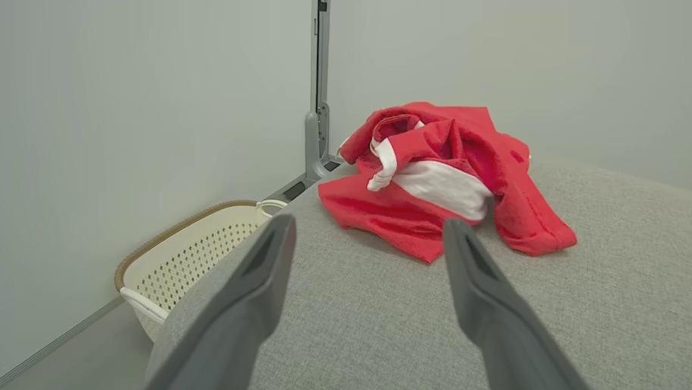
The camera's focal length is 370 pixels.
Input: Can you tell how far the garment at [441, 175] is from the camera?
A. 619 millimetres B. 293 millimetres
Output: B
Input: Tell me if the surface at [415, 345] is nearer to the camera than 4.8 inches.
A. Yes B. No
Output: B
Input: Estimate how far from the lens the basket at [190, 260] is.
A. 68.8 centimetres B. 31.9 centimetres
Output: A
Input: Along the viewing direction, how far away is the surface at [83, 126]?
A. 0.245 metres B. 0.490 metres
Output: B
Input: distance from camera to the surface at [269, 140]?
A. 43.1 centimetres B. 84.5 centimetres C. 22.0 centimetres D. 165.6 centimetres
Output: B
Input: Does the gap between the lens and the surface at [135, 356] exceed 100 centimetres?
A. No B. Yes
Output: A
